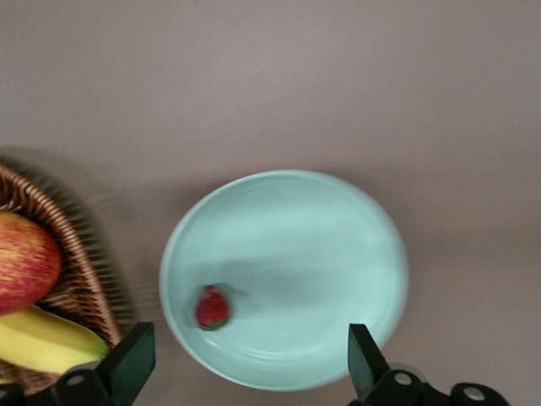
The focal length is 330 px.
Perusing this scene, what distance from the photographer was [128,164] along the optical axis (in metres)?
0.265

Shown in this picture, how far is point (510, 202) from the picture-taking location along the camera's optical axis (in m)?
0.281

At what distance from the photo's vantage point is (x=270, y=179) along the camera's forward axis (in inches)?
9.98

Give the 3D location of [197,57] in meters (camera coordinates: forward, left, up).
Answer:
(0.247, 0.057, 0.113)

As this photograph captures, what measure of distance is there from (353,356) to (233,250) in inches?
6.26

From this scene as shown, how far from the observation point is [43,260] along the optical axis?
23.4cm

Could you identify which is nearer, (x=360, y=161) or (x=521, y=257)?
(x=360, y=161)

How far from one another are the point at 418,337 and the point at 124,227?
0.289 metres

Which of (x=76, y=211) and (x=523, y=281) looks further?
(x=523, y=281)

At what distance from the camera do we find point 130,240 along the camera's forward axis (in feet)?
0.922

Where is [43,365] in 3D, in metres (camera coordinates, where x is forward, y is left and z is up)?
(0.249, 0.176, -0.122)

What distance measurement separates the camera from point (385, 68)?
0.252 meters

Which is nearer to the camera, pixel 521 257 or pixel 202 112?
pixel 202 112

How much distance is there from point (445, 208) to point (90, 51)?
312mm

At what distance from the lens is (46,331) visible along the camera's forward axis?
25.4 centimetres

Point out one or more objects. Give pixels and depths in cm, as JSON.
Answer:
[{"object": "apple", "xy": [25, 263], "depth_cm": 22.2}, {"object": "wicker basket", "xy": [80, 279], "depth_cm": 26.6}]

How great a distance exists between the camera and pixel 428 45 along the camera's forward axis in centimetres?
24.9

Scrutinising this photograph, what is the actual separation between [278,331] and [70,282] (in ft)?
0.607
